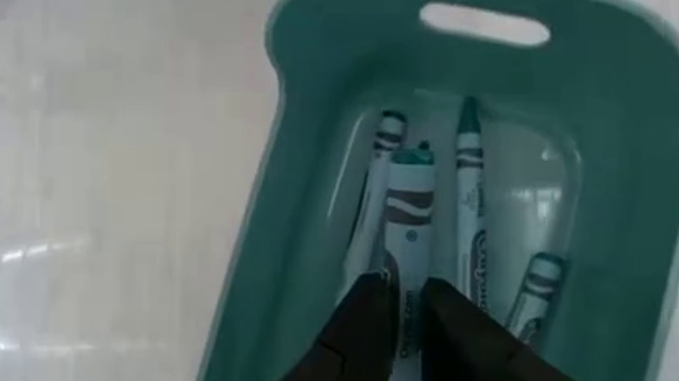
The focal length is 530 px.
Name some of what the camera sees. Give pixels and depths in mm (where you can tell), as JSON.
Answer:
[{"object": "teal basket", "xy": [643, 161], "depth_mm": 128}, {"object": "teal crayon", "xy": [411, 219]}]

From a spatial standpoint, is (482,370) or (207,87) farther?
(207,87)

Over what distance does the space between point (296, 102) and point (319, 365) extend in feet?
0.35

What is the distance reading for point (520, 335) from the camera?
15.9cm

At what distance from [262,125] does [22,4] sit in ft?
0.42

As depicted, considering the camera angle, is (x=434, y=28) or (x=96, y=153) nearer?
(x=434, y=28)

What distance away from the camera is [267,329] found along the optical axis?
17.4cm

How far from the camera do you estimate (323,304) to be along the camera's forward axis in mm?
179

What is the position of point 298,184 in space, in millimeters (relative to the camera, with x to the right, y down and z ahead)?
(-13, -2, 174)

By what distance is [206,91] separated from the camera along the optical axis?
21.1 centimetres

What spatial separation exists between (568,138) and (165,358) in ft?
0.52

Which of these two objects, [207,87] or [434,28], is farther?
[207,87]

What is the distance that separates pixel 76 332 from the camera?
0.661 feet

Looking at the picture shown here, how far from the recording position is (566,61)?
142 millimetres

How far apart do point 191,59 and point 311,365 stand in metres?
0.18

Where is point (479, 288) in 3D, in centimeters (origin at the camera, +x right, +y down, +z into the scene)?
(4.5, 3.1, 16.6)

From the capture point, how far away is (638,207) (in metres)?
0.13

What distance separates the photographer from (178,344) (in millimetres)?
192
